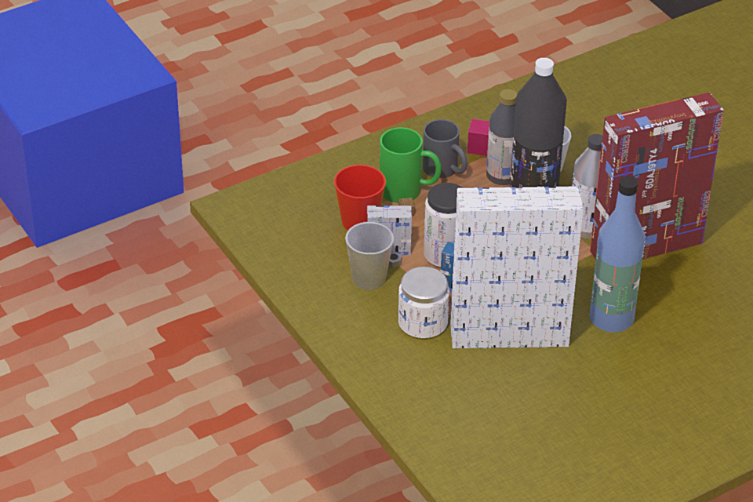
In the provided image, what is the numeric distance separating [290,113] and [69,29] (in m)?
0.616

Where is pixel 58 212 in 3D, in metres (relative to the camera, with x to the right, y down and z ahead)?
(-0.720, -0.088, 4.695)

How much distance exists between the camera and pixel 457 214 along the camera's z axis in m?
3.308

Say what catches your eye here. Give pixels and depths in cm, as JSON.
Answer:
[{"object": "bottle", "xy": [538, 130], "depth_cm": 358.3}, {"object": "jar", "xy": [423, 302], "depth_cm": 342.7}]

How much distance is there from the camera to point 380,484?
13.846 feet

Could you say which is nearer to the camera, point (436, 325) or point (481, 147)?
point (436, 325)

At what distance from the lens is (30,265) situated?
4.688m

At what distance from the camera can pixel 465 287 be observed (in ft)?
11.072

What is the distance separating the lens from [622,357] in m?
3.459

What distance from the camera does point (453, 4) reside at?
17.877 ft

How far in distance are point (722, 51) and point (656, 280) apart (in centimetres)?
68.8

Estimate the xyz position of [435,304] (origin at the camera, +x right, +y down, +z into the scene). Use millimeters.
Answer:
(98, 89, 3435)

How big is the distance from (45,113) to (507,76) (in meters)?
1.258

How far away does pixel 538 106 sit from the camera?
3.557 meters

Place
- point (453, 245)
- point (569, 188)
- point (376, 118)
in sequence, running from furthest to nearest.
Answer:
point (376, 118)
point (453, 245)
point (569, 188)

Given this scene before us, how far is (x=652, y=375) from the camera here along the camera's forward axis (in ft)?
11.251

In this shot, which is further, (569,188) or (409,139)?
(409,139)

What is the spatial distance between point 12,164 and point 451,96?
1140 mm
